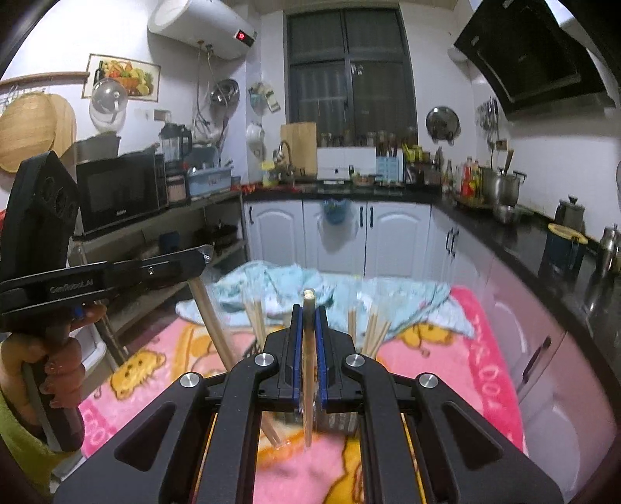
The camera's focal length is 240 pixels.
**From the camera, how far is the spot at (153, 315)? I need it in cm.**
92cm.

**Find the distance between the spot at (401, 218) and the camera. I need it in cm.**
137cm.

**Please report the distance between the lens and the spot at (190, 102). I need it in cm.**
131cm.

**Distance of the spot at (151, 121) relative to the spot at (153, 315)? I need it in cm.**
114cm.

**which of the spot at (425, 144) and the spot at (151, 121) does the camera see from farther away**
The spot at (425, 144).

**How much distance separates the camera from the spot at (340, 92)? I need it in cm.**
178cm.

